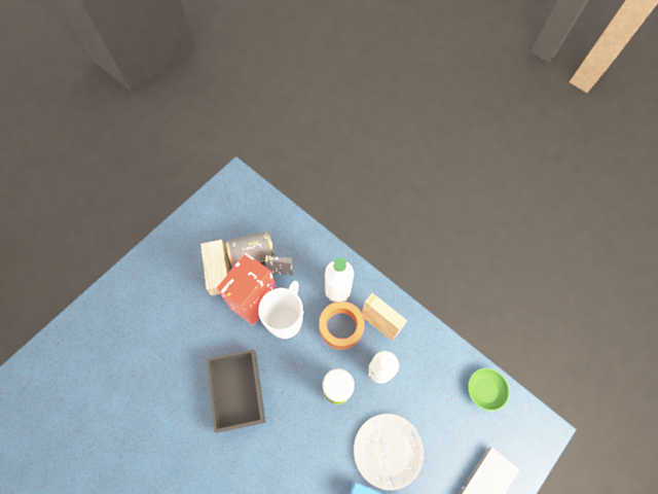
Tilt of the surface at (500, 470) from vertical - 90°
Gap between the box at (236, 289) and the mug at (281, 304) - 1.1 centimeters
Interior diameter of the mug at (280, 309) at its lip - 9.2 centimeters
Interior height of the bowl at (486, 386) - 2.1 centimeters
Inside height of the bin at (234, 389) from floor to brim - 4.0 centimeters
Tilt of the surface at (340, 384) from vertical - 90°
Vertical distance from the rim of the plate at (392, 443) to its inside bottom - 1.0 centimeters
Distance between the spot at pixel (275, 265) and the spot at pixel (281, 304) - 9.8 centimeters
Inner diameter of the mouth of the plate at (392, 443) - 15.1 centimeters
